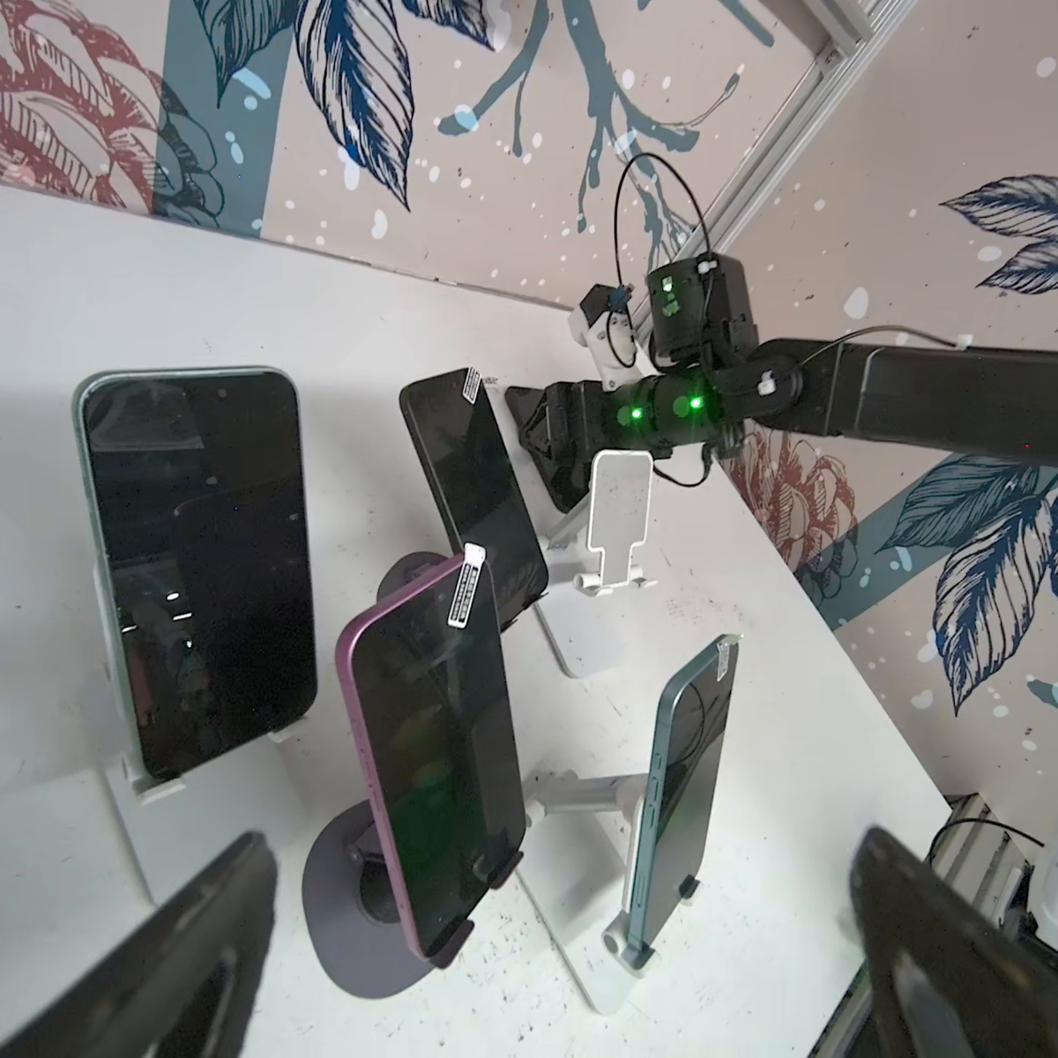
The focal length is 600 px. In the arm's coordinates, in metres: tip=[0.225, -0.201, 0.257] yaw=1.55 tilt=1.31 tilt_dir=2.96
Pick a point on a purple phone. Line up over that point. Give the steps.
Purple phone: pixel (419, 659)
Spot straight below the gripper: (229, 1056)
Gap right in the picture ≈ 0.002 m
Gap up in the picture ≈ 0.089 m
Picture right, in the arm's axes = (cos(yaw), sin(yaw)) = (cos(1.55), sin(1.55)) = (0.021, 1.000)
Picture up, in the arm's axes = (-sin(yaw), cos(yaw)) = (-1.000, 0.021)
Move = gap right * picture right + gap up * picture up = 0.002 * (0.021, 1.000) + 0.089 * (-1.000, 0.021) = (-0.089, 0.004) m
Target = tip + move = (0.225, -0.201) + (-0.089, 0.004) = (0.136, -0.197) m
Distance to move = sqrt((-0.089)^2 + 0.004^2) = 0.089 m
Lined up already (within 0.02 m)? 0.089 >= 0.02, so no
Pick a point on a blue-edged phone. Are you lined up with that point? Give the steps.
Blue-edged phone: pixel (672, 821)
Spot straight below the gripper: (229, 1056)
Gap right in the picture ≈ 0.152 m
Gap up in the picture ≈ 0.078 m
Picture right, in the arm's axes = (cos(yaw), sin(yaw)) = (cos(1.55), sin(1.55)) = (0.021, 1.000)
Picture up, in the arm's axes = (-sin(yaw), cos(yaw)) = (-1.000, 0.021)
Move = gap right * picture right + gap up * picture up = 0.152 * (0.021, 1.000) + 0.078 * (-1.000, 0.021) = (-0.075, 0.154) m
Target = tip + move = (0.225, -0.201) + (-0.075, 0.154) = (0.150, -0.047) m
Distance to move = sqrt((-0.075)^2 + 0.154^2) = 0.171 m
Lined up (within 0.02 m)? 0.171 >= 0.02, so no
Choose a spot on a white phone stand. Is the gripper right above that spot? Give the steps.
White phone stand: pixel (595, 538)
Spot straight below the gripper: (229, 1056)
Gap right in the picture ≈ 0.134 m
Gap up in the picture ≈ 0.264 m
Picture right, in the arm's axes = (cos(yaw), sin(yaw)) = (cos(1.55), sin(1.55)) = (0.021, 1.000)
Picture up, in the arm's axes = (-sin(yaw), cos(yaw)) = (-1.000, 0.021)
Move = gap right * picture right + gap up * picture up = 0.134 * (0.021, 1.000) + 0.264 * (-1.000, 0.021) = (-0.261, 0.140) m
Target = tip + move = (0.225, -0.201) + (-0.261, 0.140) = (-0.036, -0.061) m
Distance to move = sqrt((-0.261)^2 + 0.140^2) = 0.296 m
Lined up (within 0.02 m)? 0.296 >= 0.02, so no
